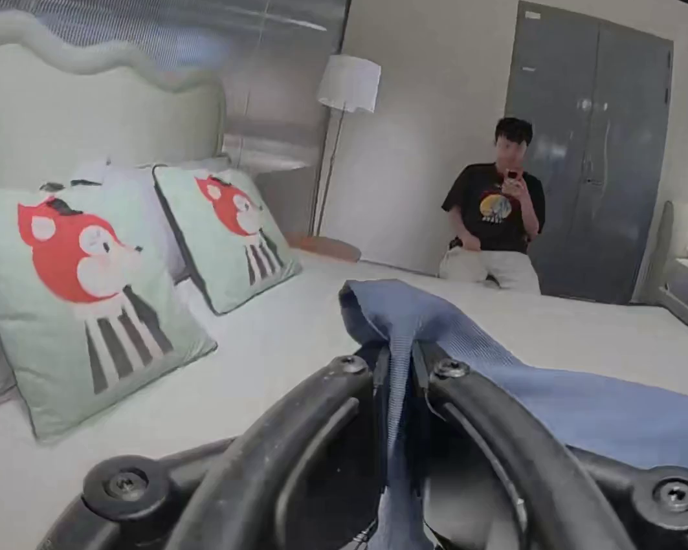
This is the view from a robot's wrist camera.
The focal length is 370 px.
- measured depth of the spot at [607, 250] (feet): 8
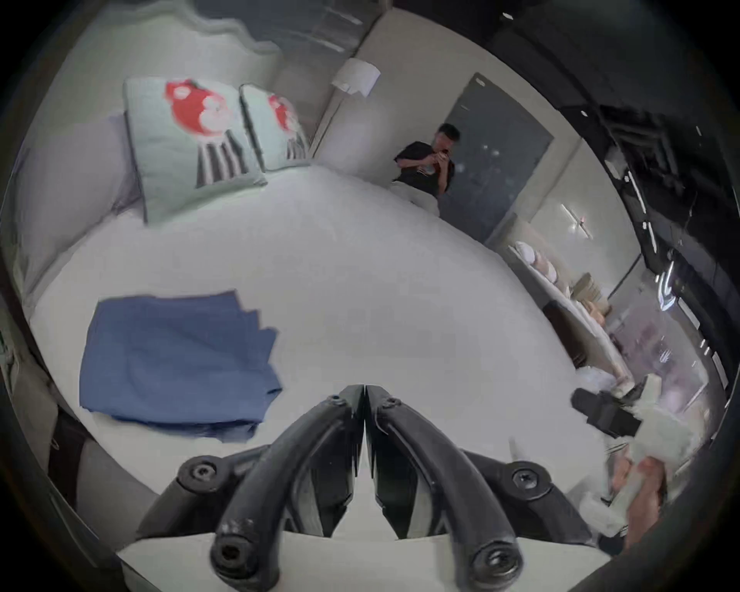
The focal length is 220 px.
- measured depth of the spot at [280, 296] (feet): 1
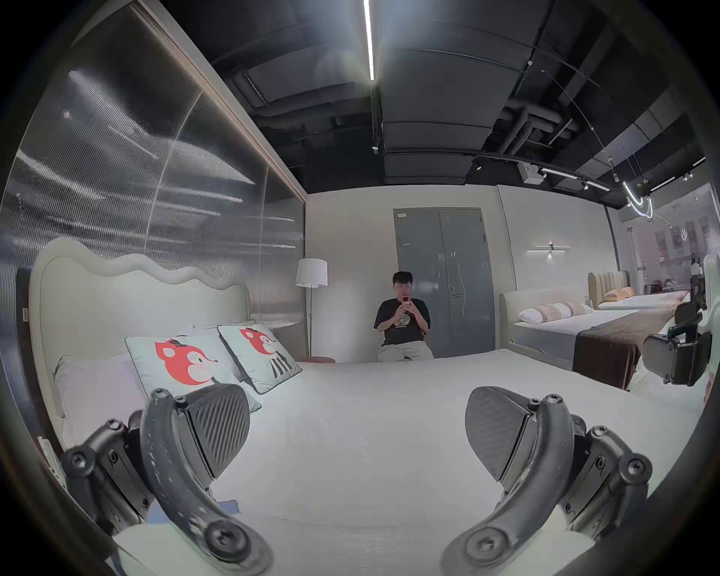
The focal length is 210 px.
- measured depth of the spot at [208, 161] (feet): 4
